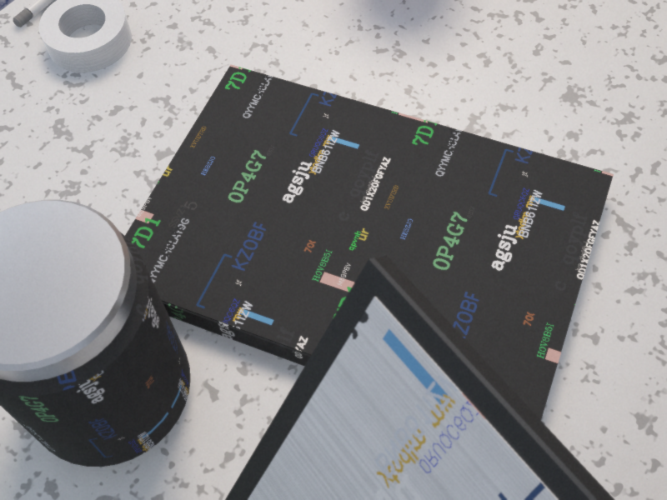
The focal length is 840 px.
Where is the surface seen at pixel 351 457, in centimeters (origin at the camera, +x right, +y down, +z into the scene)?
(0.6, 7.0, 28.6)

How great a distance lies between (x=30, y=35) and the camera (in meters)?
0.594

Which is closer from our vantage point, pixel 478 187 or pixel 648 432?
pixel 648 432

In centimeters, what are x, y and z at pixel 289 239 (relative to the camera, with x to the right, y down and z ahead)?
(-2.5, -0.6, 47.9)

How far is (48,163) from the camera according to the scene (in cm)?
53.5

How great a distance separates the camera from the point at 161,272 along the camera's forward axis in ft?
1.545

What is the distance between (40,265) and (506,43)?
1.173 feet

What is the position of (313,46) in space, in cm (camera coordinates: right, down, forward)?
(-1.3, -14.0, 57.8)

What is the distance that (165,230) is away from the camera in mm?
485

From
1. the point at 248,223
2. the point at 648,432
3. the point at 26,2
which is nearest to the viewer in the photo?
the point at 648,432

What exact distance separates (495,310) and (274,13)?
277 millimetres

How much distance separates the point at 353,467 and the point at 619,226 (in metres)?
0.278

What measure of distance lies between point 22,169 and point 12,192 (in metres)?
0.018

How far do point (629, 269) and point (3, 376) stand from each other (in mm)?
335

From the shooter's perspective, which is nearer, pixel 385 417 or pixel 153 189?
pixel 385 417

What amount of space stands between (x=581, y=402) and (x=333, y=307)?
0.139 m

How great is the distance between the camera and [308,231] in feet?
1.579

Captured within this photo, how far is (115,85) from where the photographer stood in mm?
567

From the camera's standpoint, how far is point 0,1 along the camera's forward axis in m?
1.551

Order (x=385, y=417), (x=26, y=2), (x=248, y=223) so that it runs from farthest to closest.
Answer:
(x=26, y=2), (x=248, y=223), (x=385, y=417)

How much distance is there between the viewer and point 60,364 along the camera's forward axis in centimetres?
33.2

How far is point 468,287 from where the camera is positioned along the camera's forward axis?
459 millimetres
